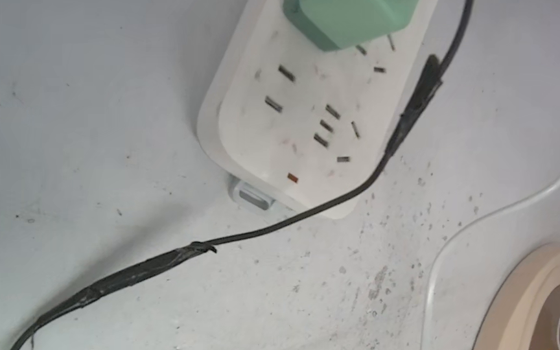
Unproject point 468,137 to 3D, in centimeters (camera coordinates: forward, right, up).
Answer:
(28.5, 12.6, 2.2)

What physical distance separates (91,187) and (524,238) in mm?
321

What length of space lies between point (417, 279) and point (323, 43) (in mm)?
157

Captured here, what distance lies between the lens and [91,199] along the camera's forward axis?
0.17 metres

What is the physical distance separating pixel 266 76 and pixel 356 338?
150 mm

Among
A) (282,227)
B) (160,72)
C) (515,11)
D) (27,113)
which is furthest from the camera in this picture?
(515,11)

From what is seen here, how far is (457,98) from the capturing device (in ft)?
0.90

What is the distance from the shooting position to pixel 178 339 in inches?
7.37

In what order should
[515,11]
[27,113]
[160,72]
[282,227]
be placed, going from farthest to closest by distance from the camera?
[515,11] > [282,227] > [160,72] > [27,113]

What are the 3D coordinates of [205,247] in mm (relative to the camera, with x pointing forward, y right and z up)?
(174, -28, -28)

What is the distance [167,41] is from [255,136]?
0.05 meters

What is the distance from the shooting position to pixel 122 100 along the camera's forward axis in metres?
0.17

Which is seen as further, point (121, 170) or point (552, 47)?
point (552, 47)

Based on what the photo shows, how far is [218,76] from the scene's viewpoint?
0.18 m

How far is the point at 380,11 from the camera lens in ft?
0.49

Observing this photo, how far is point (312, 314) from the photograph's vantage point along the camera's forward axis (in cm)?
22.6

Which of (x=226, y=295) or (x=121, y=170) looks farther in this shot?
(x=226, y=295)

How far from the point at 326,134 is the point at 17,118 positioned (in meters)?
0.11

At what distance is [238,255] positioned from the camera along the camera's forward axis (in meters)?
0.20

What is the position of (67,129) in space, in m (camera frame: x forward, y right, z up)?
(0.163, -0.072, 0.013)

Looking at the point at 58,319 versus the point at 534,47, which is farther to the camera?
the point at 534,47

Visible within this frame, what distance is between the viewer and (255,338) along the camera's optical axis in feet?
0.68

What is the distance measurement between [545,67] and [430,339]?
0.21 metres
